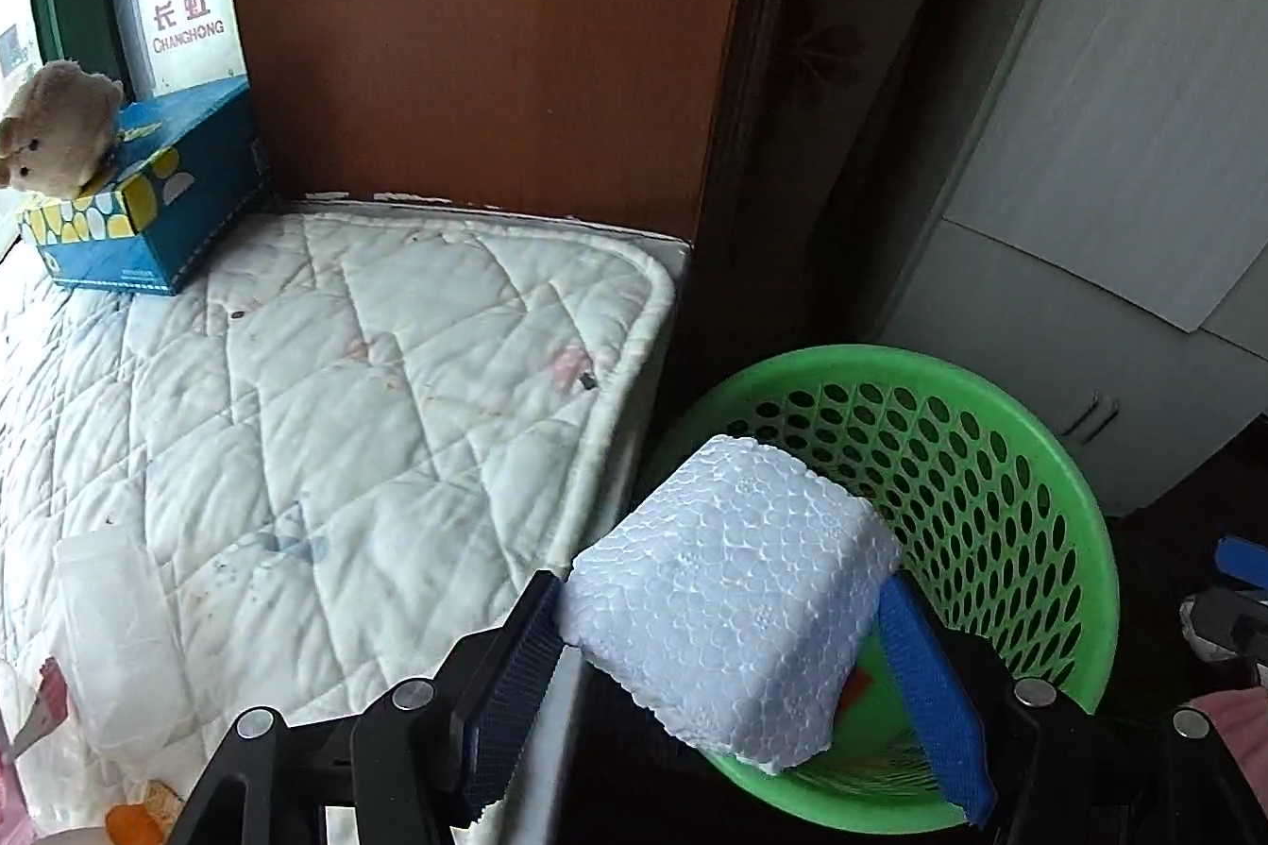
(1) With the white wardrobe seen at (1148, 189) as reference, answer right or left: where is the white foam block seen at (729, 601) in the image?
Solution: Left.
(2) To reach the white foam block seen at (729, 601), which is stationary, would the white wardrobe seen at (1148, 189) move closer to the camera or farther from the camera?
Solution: Closer.
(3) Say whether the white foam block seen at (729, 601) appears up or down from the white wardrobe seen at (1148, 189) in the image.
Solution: Down.
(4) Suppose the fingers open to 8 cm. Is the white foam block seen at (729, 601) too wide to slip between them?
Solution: No.
